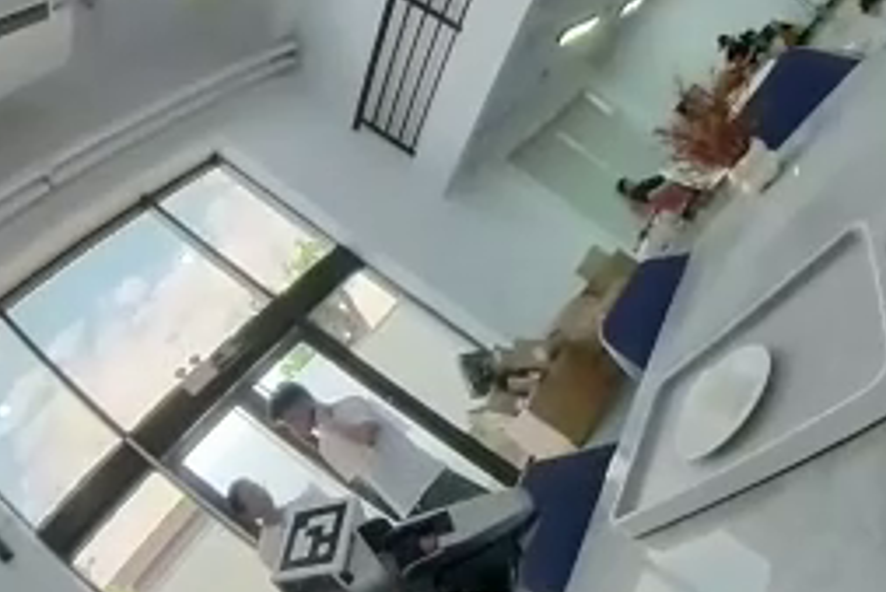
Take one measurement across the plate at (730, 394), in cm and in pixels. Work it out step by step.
Physical span ≈ 15.4 cm
Edges: (680, 457), (760, 345)
Span in the image = sqrt((760 - 680)^2 + (457 - 345)^2) = 138 px
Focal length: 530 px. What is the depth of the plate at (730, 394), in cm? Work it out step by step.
Distance = focal length * physical span / span in the image = 530 * 15.4 / 138 = 59.1 cm
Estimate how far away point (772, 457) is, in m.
0.417
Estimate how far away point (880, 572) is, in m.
0.267
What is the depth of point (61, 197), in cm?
356.4
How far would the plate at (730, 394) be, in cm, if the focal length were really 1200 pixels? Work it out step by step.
Distance = focal length * physical span / span in the image = 1200 * 15.4 / 138 = 133.9 cm
